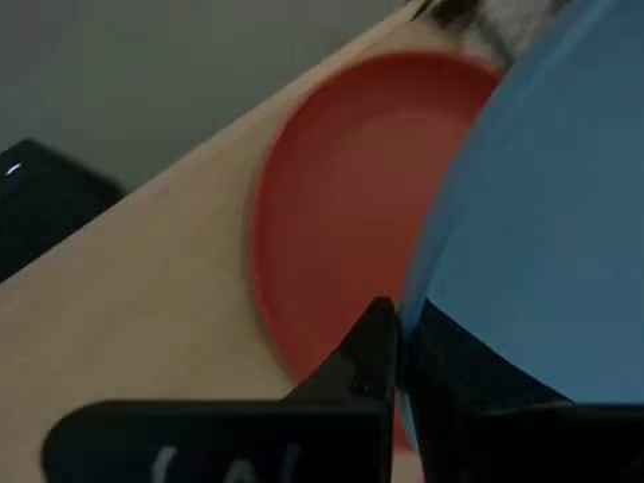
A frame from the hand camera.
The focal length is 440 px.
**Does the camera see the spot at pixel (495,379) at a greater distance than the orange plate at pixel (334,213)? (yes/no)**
No.

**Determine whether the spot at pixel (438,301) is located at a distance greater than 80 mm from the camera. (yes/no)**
Yes.

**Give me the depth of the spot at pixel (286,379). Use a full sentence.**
The spot at pixel (286,379) is at a depth of 21.2 cm.

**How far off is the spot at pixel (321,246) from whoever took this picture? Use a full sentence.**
Seen from the camera, the spot at pixel (321,246) lies at a depth of 22.5 cm.

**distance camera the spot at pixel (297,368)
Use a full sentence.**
The camera sees the spot at pixel (297,368) at a depth of 21.1 cm.

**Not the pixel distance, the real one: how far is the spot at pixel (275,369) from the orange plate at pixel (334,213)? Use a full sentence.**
The distance of the spot at pixel (275,369) from the orange plate at pixel (334,213) is about 8.3 cm.

